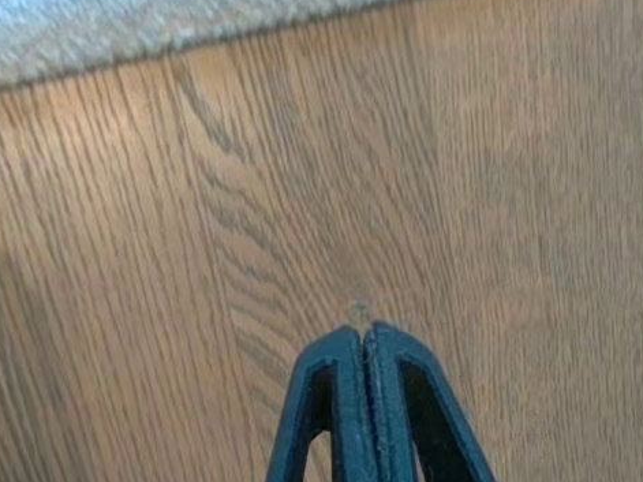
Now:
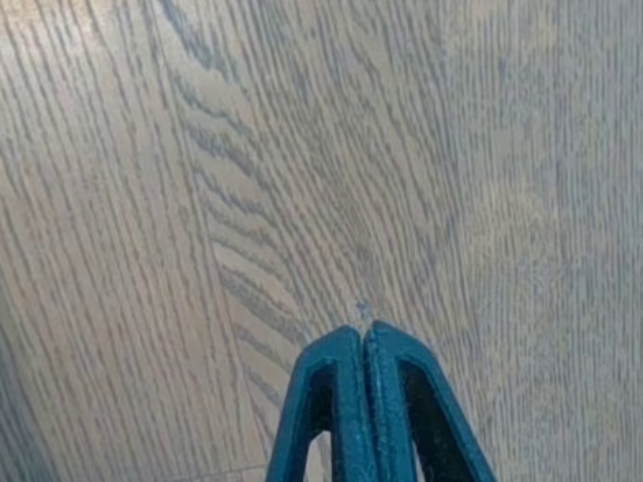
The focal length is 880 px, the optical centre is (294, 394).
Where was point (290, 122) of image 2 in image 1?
[300, 200]
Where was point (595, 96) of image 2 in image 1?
[571, 177]
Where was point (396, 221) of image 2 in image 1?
[396, 289]
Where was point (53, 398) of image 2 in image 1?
[81, 451]
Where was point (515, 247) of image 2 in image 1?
[504, 312]
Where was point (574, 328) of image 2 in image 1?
[561, 387]
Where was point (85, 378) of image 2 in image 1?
[110, 433]
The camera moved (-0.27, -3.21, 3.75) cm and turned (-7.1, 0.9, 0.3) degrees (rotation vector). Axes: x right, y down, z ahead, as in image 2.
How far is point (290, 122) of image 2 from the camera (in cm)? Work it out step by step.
Match in image 1: (300, 200)
Lens distortion: small
Without the rotation = (300, 200) rotated by (7.1, -0.9, -0.3) degrees = (285, 82)
Disparity in y = 82 - 122 = -40 px
Pixels from centre = 82 - 394 = -312 px
Depth = (focal length * move down - pixels from centre * move ahead) / disparity = (880 * (-3.21) - (-312) * 3.75) / (-40) = (-2824.8 - (-1170)) / (-40) = -1654.8 / (-40) = 41.4 cm
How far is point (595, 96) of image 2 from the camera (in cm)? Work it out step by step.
Match in image 1: (571, 177)
Lens distortion: small
Without the rotation = (571, 177) rotated by (7.1, -0.9, -0.3) degrees = (565, 57)
Disparity in y = 57 - 96 = -39 px
Pixels from centre = 57 - 394 = -337 px
Depth = (focal length * move down - pixels from centre * move ahead) / disparity = (880 * (-3.21) - (-337) * 3.75) / (-39) = (-2824.8 - (-1263.75)) / (-39) = -1561.05 / (-39) = 40.0 cm
